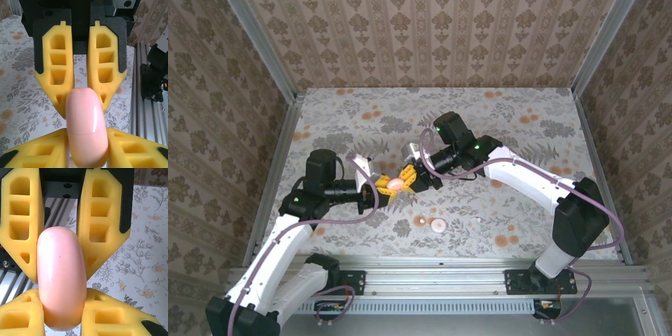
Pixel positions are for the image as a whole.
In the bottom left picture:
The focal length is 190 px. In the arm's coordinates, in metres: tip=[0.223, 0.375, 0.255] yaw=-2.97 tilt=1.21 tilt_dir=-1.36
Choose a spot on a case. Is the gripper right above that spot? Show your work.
Case: at (61, 267)
Spot straight below the gripper: (62, 300)
Gap right in the image ≈ 0.003 m
Gap up in the image ≈ 0.004 m
Image right, in the arm's axes = (cos(yaw), sin(yaw)) = (cos(-2.97), sin(-2.97)) = (-0.985, -0.171)
Image up, in the arm's axes = (-sin(yaw), cos(yaw)) = (0.171, -0.985)
Move = gap right · image right + gap up · image up = 0.003 · (-0.985, -0.171) + 0.004 · (0.171, -0.985) = (-0.002, -0.004) m
New position = tip + move = (0.223, 0.375) + (-0.002, -0.004) = (0.221, 0.371) m
Length of the move = √((-0.002)² + (-0.004)²) = 0.004 m
Lined up (within 0.02 m)? 0.004 < 0.02, so yes
